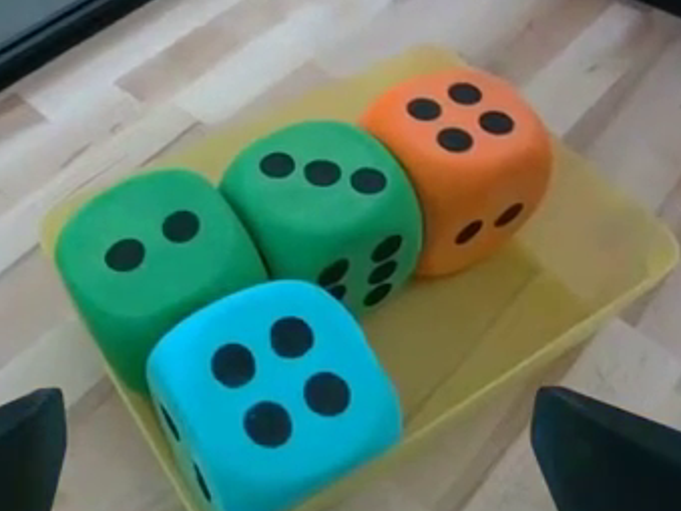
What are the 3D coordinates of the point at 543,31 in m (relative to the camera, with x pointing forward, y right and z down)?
(0.519, 0.147, -0.165)

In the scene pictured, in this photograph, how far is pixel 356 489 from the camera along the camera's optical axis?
0.30 meters

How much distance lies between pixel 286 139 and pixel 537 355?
0.555ft

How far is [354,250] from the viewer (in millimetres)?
295

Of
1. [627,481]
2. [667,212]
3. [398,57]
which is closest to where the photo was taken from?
[627,481]

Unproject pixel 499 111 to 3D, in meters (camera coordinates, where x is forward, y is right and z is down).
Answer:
(0.342, 0.077, -0.071)

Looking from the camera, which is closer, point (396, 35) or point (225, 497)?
point (225, 497)

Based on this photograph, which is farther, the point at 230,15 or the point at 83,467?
the point at 230,15

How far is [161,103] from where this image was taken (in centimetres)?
44.3

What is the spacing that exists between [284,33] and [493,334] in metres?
0.28

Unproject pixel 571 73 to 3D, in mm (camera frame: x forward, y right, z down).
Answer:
(494, 159, -127)

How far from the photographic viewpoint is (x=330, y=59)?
0.48 metres

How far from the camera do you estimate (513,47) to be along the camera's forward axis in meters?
0.51

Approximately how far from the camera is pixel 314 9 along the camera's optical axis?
1.697 ft

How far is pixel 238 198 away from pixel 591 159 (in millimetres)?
254

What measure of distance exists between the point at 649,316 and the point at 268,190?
0.22 m

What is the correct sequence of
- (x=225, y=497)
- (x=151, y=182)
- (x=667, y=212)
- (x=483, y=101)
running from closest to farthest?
(x=225, y=497) < (x=151, y=182) < (x=483, y=101) < (x=667, y=212)

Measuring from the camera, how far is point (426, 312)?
364 mm

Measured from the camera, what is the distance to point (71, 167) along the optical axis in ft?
1.32

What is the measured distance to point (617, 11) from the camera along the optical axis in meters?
0.54

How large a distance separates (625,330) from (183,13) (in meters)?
0.38

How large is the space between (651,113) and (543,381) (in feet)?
0.75

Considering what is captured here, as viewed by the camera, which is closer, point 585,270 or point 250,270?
point 250,270
